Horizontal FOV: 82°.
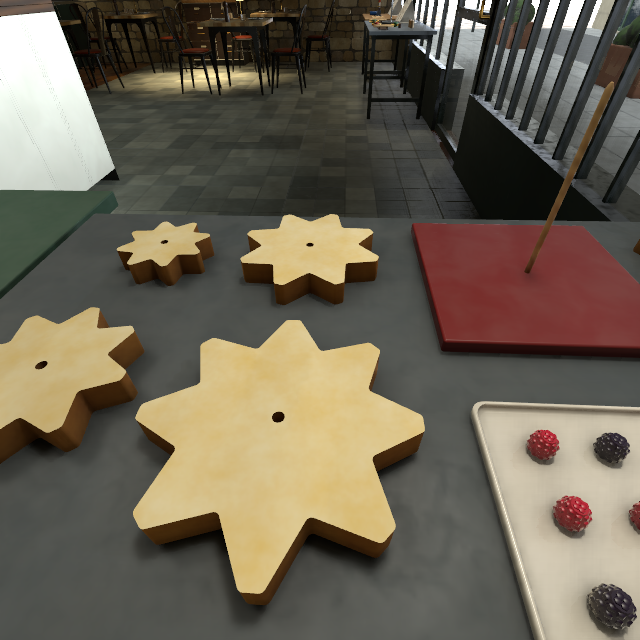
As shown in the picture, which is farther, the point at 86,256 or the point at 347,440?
the point at 86,256

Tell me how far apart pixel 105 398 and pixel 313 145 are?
3.393 m

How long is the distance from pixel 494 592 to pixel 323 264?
1.026 feet

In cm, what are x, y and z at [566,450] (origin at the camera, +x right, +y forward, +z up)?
(18.2, 27.1, -9.6)

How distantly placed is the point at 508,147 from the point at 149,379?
7.025ft

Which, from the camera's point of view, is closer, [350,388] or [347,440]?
[347,440]

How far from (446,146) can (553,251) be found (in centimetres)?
311.8

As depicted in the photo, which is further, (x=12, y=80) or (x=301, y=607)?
(x=12, y=80)

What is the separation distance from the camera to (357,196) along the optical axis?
2479 mm

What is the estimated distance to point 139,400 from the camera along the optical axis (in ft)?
1.025

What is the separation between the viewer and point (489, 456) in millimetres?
262

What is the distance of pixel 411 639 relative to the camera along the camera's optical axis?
197 mm

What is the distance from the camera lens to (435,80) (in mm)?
3444

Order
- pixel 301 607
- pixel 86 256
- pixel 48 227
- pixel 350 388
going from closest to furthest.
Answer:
pixel 301 607 < pixel 350 388 < pixel 86 256 < pixel 48 227

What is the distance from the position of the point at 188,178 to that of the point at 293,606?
2.978 metres

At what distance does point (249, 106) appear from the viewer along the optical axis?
14.308ft

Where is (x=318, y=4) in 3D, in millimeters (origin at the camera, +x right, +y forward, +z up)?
(-26, 6266, 5398)

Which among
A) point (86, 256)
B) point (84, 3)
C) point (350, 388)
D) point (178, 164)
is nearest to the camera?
point (350, 388)

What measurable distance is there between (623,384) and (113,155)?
377.2cm

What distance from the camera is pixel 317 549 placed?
22.9 centimetres

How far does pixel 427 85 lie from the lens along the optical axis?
3770 mm

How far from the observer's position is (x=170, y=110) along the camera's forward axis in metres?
4.261

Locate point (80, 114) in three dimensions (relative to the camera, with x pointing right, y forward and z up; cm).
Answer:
(-150.5, 230.1, 129.1)
